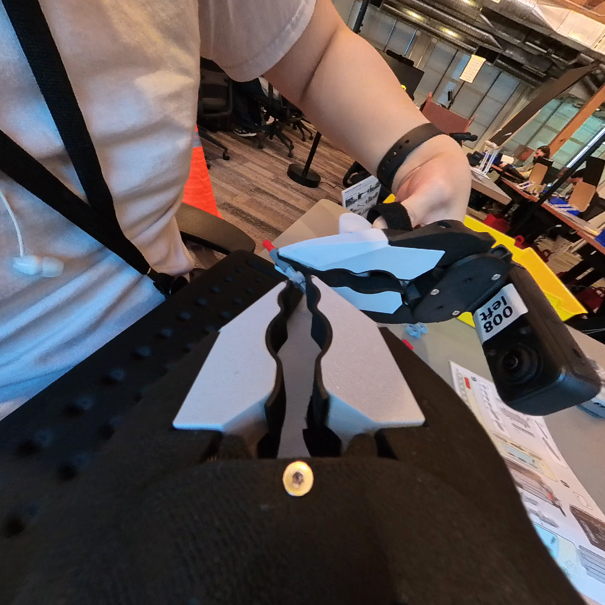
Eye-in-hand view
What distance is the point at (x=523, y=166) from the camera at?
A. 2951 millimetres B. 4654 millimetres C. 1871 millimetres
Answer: B.
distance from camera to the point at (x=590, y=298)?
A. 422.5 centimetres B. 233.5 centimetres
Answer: B.
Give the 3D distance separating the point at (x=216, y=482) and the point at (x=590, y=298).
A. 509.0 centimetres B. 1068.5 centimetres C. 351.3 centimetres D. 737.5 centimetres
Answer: C.
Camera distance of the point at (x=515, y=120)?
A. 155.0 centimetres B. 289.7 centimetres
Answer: A.
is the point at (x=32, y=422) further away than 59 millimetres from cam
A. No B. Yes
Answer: B.
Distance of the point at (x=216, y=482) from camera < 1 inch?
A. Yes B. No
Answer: B.
